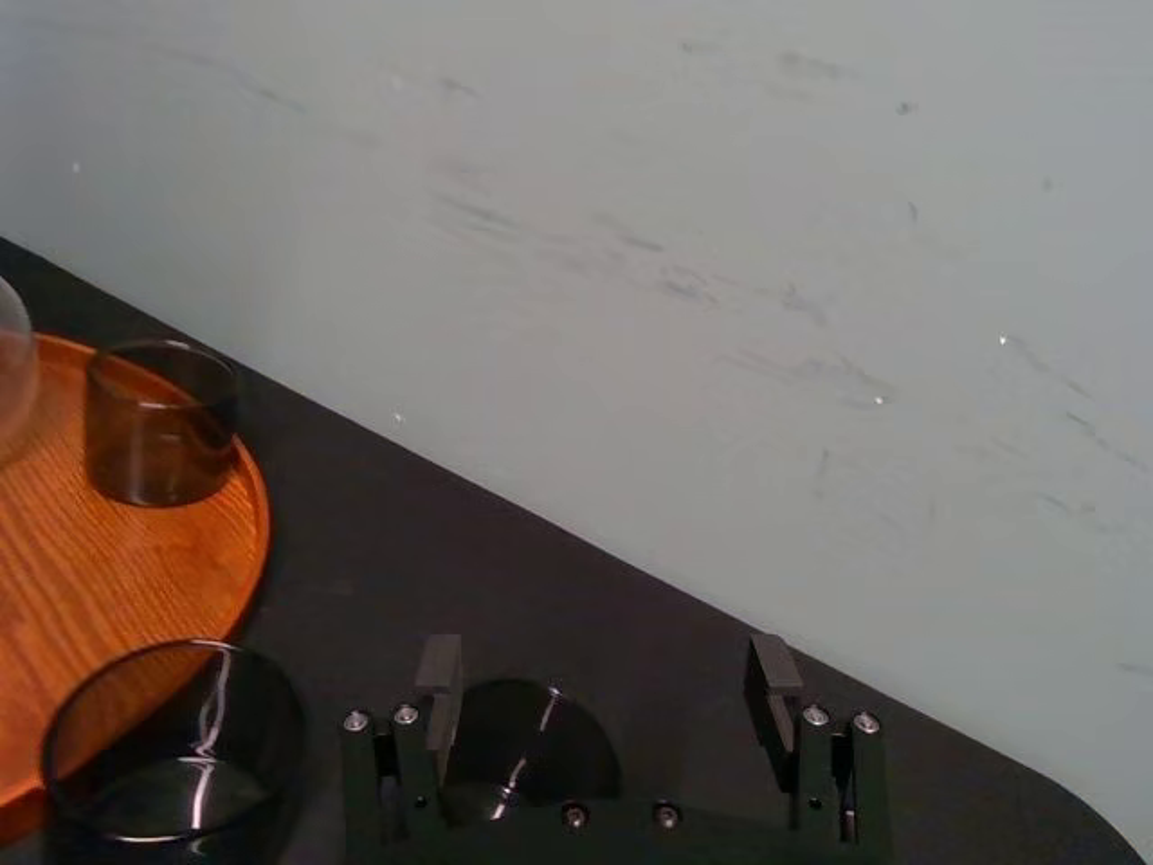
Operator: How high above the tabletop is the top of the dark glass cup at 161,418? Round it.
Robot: 6 cm
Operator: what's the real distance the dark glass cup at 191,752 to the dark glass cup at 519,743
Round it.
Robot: 11 cm
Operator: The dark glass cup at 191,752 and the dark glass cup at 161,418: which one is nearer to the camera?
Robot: the dark glass cup at 191,752
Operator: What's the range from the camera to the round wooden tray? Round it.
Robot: 30 cm
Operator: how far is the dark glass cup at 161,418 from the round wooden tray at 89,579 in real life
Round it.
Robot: 7 cm
